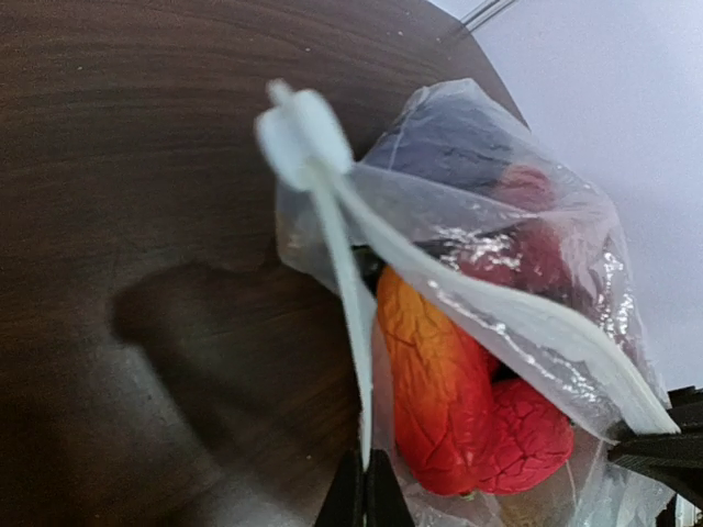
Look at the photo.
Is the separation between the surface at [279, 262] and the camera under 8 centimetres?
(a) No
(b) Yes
(a) No
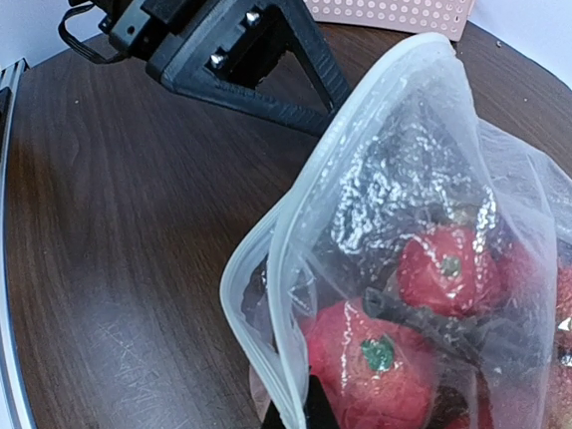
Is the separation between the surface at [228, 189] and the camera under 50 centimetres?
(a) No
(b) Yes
(b) Yes
